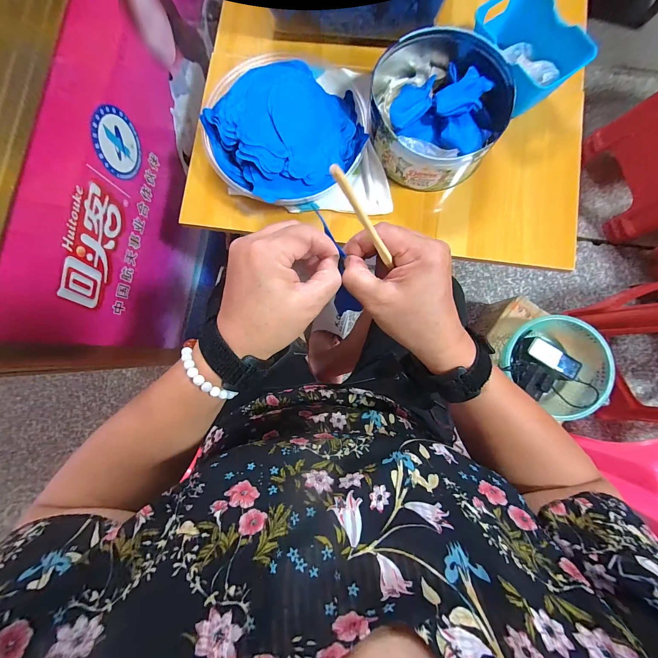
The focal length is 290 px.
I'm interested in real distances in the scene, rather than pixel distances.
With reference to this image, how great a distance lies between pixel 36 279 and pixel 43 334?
69 mm

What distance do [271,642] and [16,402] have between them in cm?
118.8

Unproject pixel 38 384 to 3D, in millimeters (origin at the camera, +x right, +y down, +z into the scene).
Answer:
(-894, 171, 891)

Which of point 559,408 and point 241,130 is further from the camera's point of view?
point 559,408

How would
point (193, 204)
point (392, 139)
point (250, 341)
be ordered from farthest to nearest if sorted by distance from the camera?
point (193, 204), point (392, 139), point (250, 341)

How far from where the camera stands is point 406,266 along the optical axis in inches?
8.70

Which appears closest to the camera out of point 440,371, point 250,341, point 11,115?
point 250,341

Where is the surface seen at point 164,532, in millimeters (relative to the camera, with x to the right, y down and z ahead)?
(-102, 126, 179)

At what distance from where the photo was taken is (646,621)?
15.9 centimetres

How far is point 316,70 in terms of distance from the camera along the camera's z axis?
0.45 m

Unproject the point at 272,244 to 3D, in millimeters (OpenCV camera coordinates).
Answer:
(-40, -60, 205)

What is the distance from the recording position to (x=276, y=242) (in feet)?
0.68

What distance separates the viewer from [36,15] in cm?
28.2

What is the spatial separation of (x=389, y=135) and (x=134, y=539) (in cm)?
47.8

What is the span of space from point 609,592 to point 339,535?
0.16m

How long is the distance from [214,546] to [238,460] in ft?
0.19

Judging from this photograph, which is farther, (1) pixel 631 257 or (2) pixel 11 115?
(1) pixel 631 257

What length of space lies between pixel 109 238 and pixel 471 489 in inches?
21.33

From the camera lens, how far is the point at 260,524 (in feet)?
0.56

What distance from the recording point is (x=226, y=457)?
224 millimetres

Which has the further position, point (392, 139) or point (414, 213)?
point (414, 213)

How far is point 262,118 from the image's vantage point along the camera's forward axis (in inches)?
15.50

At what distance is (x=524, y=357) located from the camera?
27.59 inches
